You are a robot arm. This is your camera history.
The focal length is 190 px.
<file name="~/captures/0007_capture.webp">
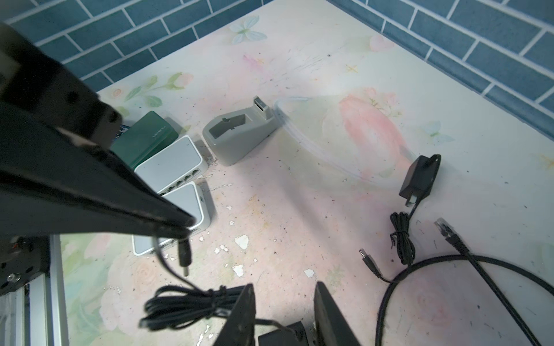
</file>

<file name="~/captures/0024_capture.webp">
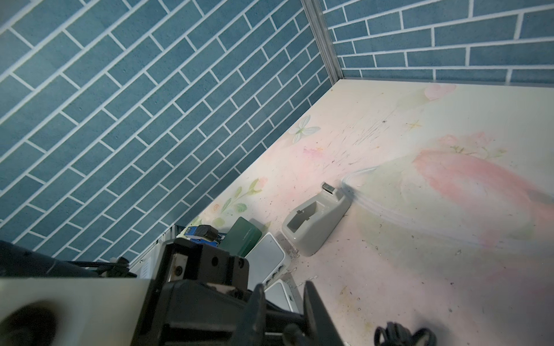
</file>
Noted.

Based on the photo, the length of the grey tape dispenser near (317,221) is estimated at 5 inches.
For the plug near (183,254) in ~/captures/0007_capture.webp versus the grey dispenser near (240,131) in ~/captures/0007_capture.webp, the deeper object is the grey dispenser.
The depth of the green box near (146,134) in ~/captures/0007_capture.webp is 14 inches.
